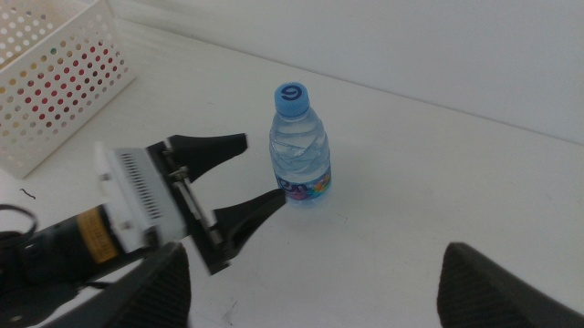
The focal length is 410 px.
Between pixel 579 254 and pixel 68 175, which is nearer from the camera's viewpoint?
pixel 579 254

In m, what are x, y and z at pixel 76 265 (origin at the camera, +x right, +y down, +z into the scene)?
(-0.159, 0.075, 0.306)

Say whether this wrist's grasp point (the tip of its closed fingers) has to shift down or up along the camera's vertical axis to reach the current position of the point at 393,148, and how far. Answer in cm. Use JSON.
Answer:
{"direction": "up", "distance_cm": 5.1}

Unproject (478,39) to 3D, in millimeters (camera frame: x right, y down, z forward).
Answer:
(221, -147, 493)

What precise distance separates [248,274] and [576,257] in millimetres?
349

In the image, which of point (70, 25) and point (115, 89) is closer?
point (70, 25)

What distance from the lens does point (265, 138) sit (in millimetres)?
578

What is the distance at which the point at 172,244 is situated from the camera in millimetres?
114

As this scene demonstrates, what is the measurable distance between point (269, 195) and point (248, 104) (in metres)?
0.280

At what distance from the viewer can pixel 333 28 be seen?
587mm

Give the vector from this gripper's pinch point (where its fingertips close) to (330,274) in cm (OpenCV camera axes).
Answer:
(3.5, 9.0, 33.3)

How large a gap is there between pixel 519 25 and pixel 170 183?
1.335 ft

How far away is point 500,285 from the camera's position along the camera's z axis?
8.9 cm

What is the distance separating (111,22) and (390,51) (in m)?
0.386

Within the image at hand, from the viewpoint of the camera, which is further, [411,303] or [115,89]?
[115,89]

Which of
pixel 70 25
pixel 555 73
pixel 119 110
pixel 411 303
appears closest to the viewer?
pixel 411 303

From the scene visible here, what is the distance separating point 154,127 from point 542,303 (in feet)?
1.917

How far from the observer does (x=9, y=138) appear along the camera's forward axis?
1.668 feet

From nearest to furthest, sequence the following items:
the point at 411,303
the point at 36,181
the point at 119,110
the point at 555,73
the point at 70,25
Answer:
the point at 411,303
the point at 555,73
the point at 70,25
the point at 36,181
the point at 119,110

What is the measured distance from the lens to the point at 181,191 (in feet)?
1.051

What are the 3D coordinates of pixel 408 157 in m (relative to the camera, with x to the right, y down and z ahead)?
(0.151, -0.008, 0.539)

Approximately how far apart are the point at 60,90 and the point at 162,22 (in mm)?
273

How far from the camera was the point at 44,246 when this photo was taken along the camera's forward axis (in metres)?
0.304

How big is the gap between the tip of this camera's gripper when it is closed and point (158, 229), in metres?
0.185

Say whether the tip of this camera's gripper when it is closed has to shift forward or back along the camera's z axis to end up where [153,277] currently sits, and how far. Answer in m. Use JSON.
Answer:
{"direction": "back", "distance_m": 0.025}

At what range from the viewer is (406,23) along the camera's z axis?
0.523 meters

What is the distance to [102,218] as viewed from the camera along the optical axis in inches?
12.42
